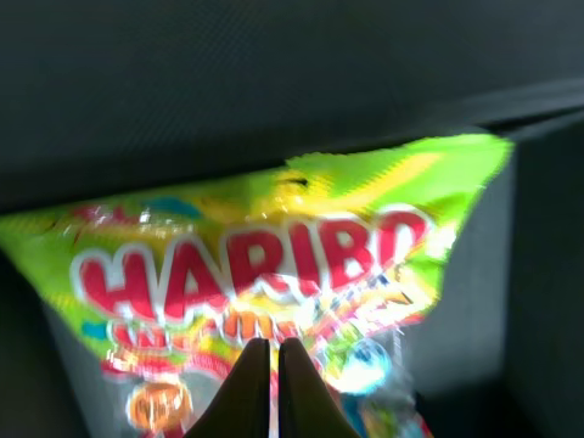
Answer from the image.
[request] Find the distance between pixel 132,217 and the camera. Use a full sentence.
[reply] Pixel 132,217 appears at a camera distance of 4.3 inches.
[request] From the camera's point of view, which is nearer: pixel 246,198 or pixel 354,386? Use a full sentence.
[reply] In the comparison between pixel 246,198 and pixel 354,386, the closer to the camera is pixel 246,198.
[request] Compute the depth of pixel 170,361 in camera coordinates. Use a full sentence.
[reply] Pixel 170,361 sits 5.1 inches from the camera.
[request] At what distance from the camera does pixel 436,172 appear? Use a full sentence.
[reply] The depth at pixel 436,172 is 5.0 inches.
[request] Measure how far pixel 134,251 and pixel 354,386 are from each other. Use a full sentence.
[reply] Pixel 354,386 lies at a distance from pixel 134,251 of about 4.3 inches.
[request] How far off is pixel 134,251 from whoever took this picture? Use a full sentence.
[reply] Pixel 134,251 sits 4.4 inches from the camera.
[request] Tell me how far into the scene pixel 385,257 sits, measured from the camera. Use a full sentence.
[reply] The picture puts pixel 385,257 at a depth of 5.1 inches.
